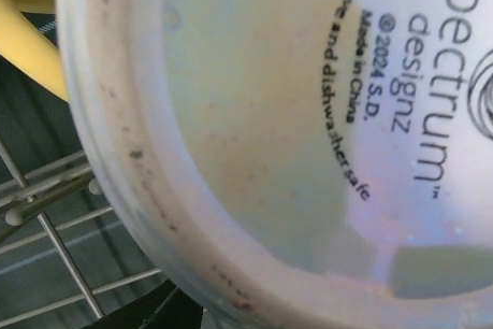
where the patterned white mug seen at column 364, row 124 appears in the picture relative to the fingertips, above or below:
Above.
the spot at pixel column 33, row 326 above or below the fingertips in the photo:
Below.
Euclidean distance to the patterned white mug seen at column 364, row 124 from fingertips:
0.096 m.
